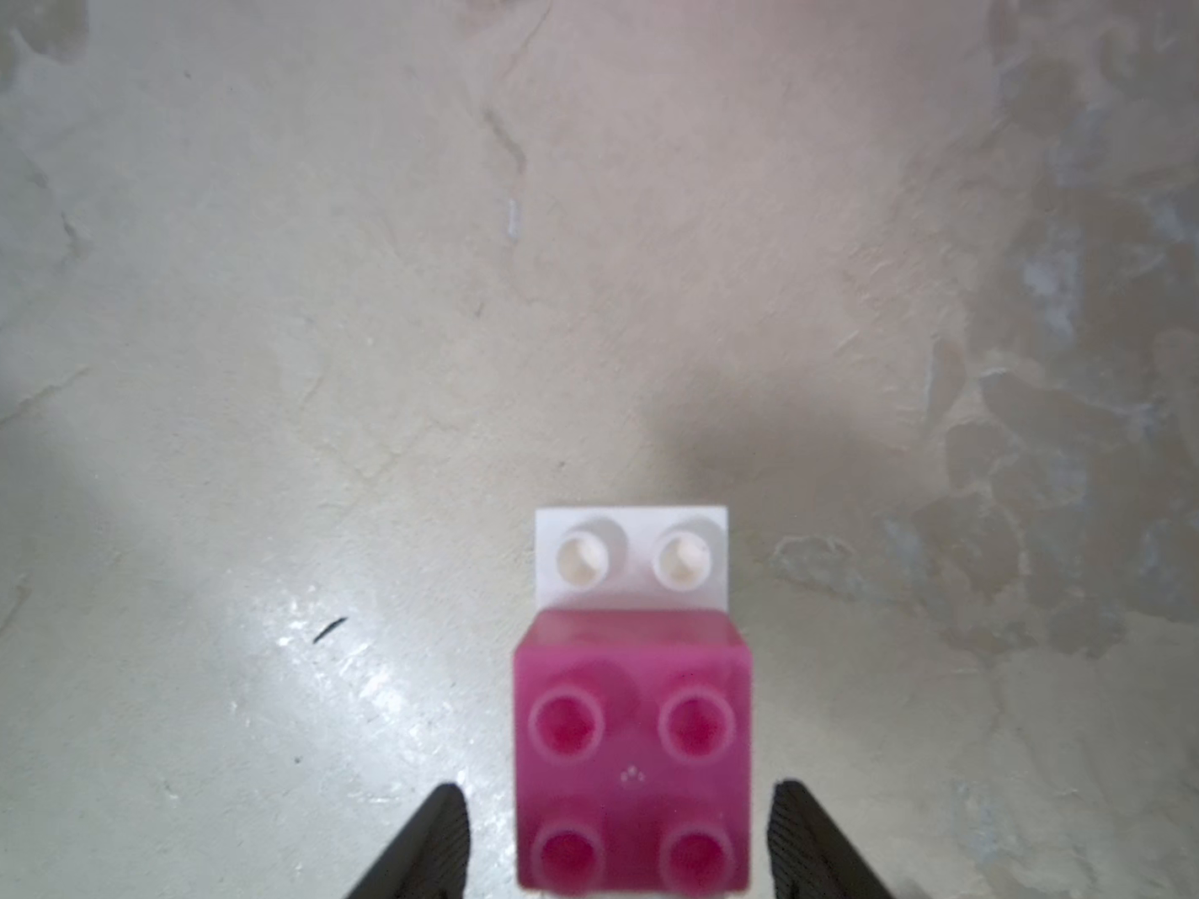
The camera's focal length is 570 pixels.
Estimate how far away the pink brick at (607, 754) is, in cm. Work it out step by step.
Physical size ≈ 3.1 cm
Edges: (515, 754), (749, 754)
Apparent size = 749 - 515 = 234 px
Depth = focal length · physical size / apparent size = 570 · 3.1 / 234 = 7.6 cm
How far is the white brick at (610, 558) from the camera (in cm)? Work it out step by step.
Physical size ≈ 3.1 cm
Edges: (535, 558), (727, 558)
Apparent size = 727 - 535 = 192 px
Depth = focal length · physical size / apparent size = 570 · 3.1 / 192 = 9.2 cm
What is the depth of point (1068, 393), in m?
0.148
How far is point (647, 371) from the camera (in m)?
0.150
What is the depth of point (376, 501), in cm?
15.4
